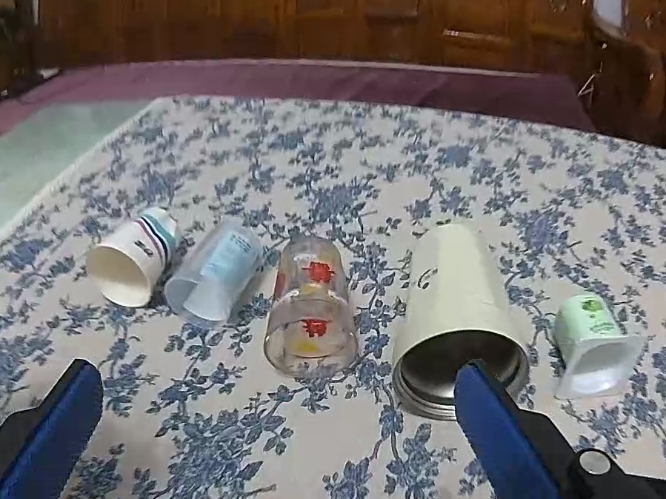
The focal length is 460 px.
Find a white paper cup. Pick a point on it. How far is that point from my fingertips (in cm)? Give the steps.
Where the fingertips would meet: at (282, 366), depth ≈ 12.9 cm
White paper cup: at (126, 265), depth ≈ 38.9 cm
Ahead = object depth − fingertip depth = 38.9 − 12.9 = 26.0 cm
Right of the fingertips ≈ -13.6 cm
Down from the fingertips ≈ -1.5 cm
Total distance = √(ahead² + right² + down²) = √(26.0² + (-13.6)² + (-1.5)²) = 29.4 cm
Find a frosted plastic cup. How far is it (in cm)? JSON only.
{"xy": [599, 355], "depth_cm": 25.5}
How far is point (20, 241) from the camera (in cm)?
52.0
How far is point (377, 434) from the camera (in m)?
0.289
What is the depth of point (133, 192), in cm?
57.6
